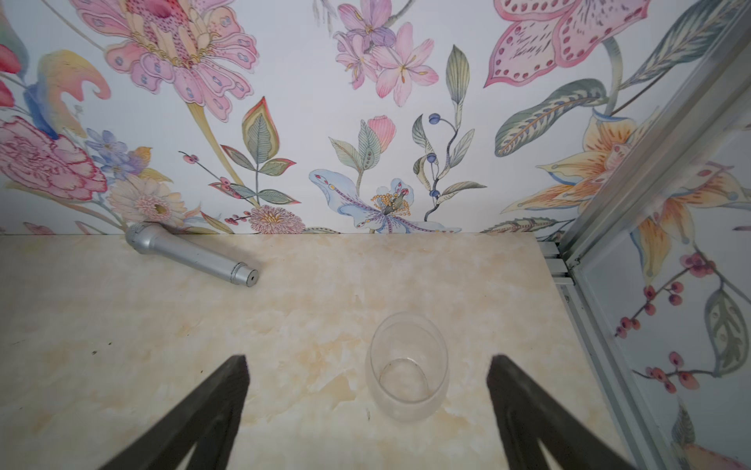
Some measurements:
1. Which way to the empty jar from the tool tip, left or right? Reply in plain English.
Relative to the end effector, the empty jar falls on the right.
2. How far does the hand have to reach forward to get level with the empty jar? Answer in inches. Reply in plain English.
The approach depth from the fingertips to the empty jar is about 5.8 in.
